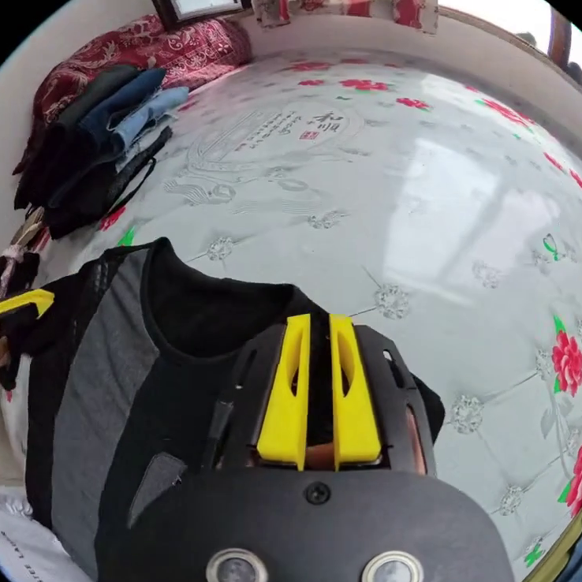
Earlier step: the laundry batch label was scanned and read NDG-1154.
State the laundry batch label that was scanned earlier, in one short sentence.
The scanned laundry batch label was NDG-1154.
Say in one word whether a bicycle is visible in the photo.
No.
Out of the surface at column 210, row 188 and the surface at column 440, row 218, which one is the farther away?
the surface at column 210, row 188
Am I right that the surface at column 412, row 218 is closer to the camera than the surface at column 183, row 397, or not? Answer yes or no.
no
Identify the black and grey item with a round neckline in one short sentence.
It is a shirt.
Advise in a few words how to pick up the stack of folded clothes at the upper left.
Support it from underneath, keeping folds intact.
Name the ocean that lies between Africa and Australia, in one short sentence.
The Indian Ocean lies between Africa and Australia.
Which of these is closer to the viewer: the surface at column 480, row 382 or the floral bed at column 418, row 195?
the surface at column 480, row 382
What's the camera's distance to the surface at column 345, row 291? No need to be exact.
19 centimetres
